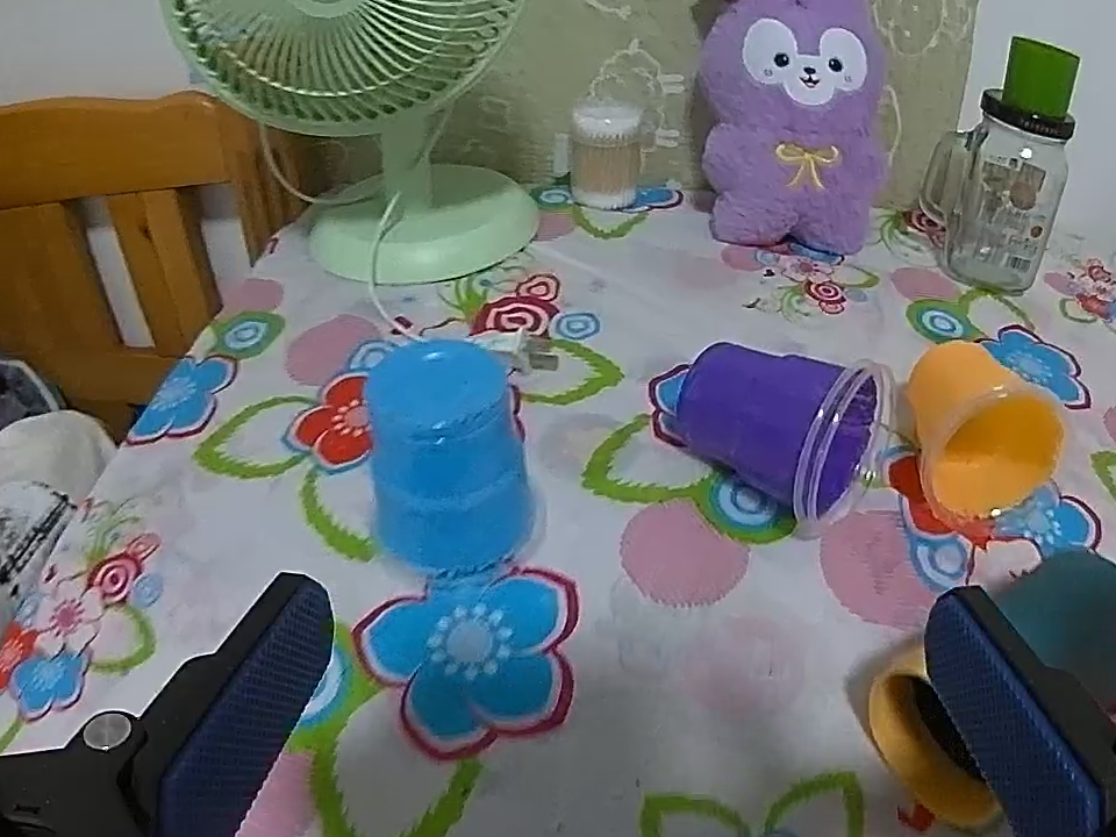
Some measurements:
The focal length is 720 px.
purple plush toy pixel = (x=799, y=106)
can see the teal cup = Yes.
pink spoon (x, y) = Not in the image.
the blue cup at (x=446, y=460) physical width = 6cm.
